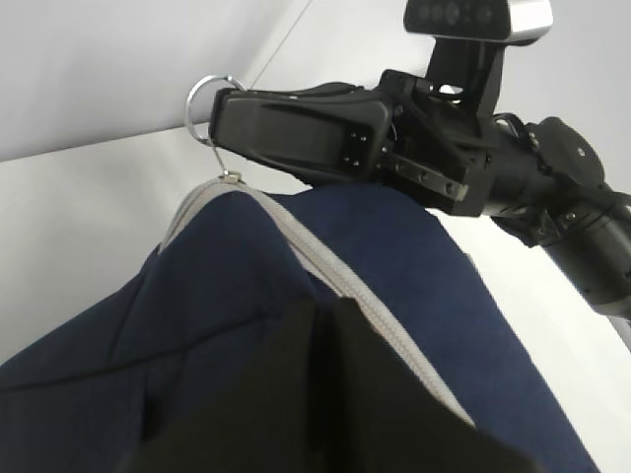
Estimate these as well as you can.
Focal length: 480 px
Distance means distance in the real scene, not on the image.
Query: Distance from point (132, 268) to point (607, 75)? Answer in a sentence.
Result: They're about 62.4 cm apart.
Query: Is point (85, 163) further away from the camera than point (449, 149)?
Result: Yes.
Query: Could you estimate how far point (610, 134) is from the camera? Answer in a sentence.
Result: It's 64.9 cm away.
Query: I need the depth offset of point (26, 340) relative to point (246, 418), please. Answer in a sentence.
Result: My estimate is 24.1 cm.
Query: the depth at point (607, 75)? Tell me briefly.
Result: Roughly 63.5 cm from the viewpoint.
Query: At what distance from the camera does point (132, 268) appear? Tell me briefly.
Result: Roughly 36.5 cm from the viewpoint.
Query: distance from point (610, 134) to point (246, 418)? Tell me briefly.
Result: Estimated: 72.1 cm.
Query: How far from point (449, 149) is point (26, 340)? Tell me briefly.
Result: Approximately 27.9 cm.
